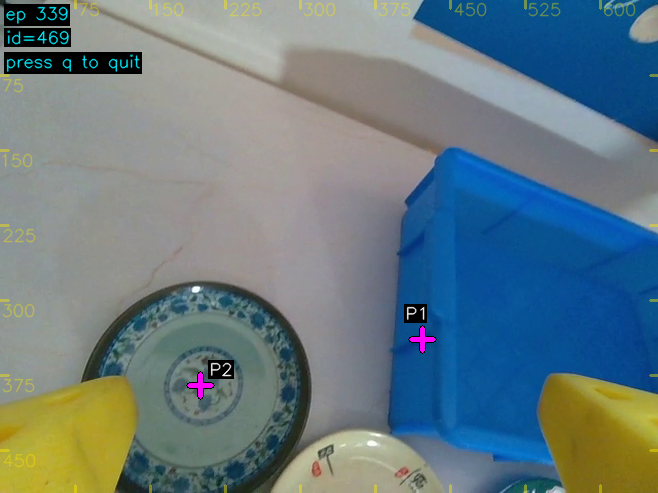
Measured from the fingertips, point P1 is 21.8 centimetres away.
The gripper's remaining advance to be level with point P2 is 14.4 centimetres.
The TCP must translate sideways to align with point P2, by 9.4 centimetres left.
